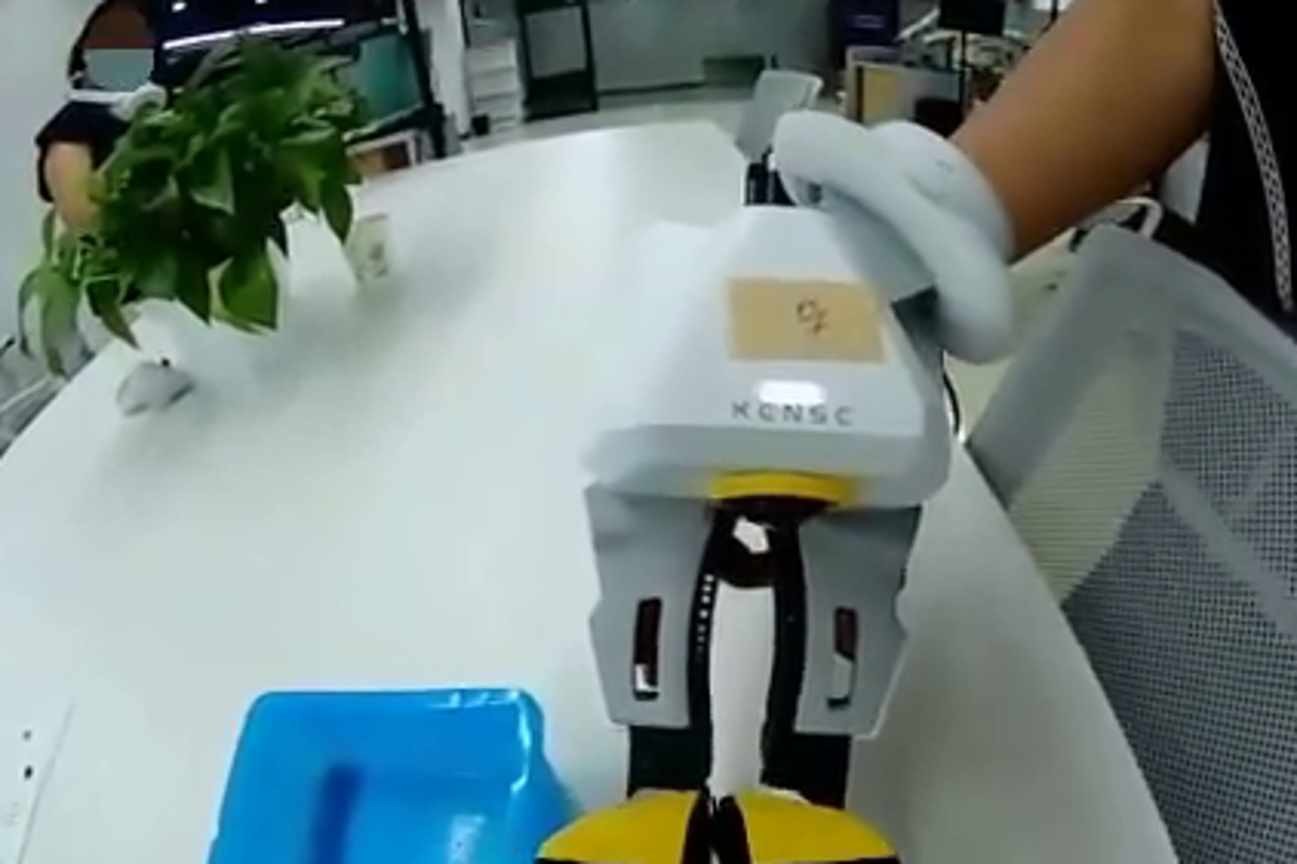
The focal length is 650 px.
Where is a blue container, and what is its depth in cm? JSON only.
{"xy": [385, 819], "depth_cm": 21.3}
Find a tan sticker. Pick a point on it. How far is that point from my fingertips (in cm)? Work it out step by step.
Where the fingertips would meet: pixel (729, 806), depth ≈ 11.6 cm
Tan sticker: pixel (782, 315), depth ≈ 10.1 cm
Forward = object depth − fingertip depth = 10.1 − 11.6 = -1.5 cm
Right of the fingertips ≈ 0.8 cm
Down from the fingertips ≈ -8.9 cm
Total distance = √(forward² + right² + down²) = √((-1.5)² + 0.8² + (-8.9)²) = 9.1 cm
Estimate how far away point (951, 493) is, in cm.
34.6
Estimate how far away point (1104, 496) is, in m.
0.313
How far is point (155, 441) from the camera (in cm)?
46.3
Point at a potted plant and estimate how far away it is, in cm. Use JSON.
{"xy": [201, 182], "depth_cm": 34.1}
